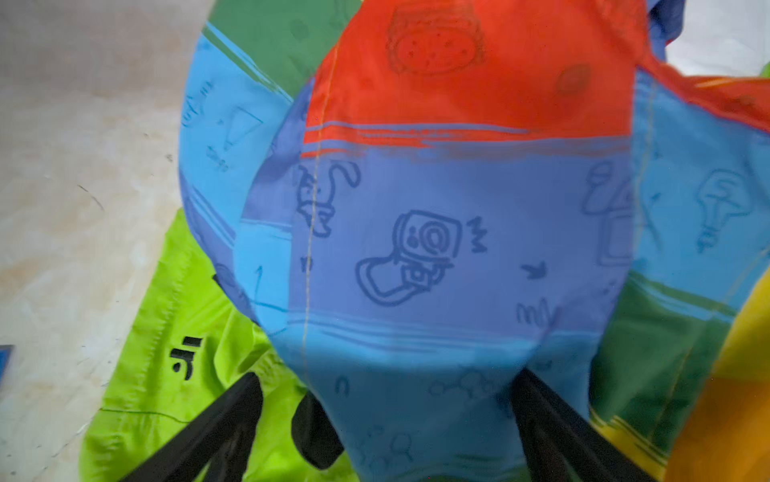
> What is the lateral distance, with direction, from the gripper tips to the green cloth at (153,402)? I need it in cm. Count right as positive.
-16.8
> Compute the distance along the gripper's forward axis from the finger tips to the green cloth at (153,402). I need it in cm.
6.3
